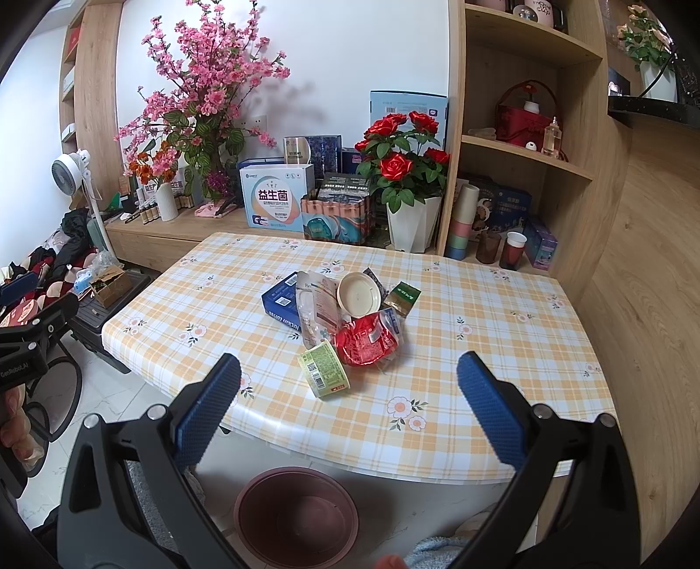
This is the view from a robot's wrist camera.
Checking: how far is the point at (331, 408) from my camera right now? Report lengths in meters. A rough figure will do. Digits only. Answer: 0.38
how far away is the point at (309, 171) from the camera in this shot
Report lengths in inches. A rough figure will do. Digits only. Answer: 33
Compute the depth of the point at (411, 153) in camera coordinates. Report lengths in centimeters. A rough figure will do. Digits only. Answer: 69
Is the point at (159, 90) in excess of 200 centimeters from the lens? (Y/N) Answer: N
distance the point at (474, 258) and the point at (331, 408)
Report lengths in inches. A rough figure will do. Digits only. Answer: 26
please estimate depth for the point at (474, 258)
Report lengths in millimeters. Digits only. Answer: 809
